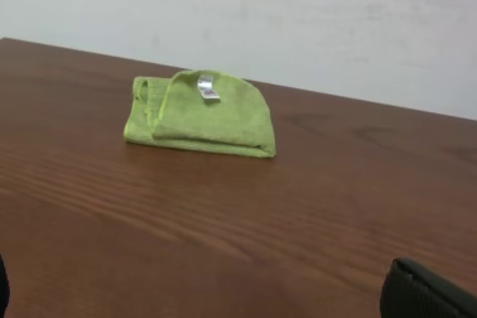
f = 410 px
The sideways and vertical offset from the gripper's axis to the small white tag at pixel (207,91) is 0.7 inches to the right and 4.0 inches down.
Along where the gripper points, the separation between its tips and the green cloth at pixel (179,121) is 13.4 inches.
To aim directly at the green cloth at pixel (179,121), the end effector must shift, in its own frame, down.
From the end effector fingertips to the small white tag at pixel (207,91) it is 15.9 inches.
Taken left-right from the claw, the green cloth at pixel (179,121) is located 0.6 inches to the left.
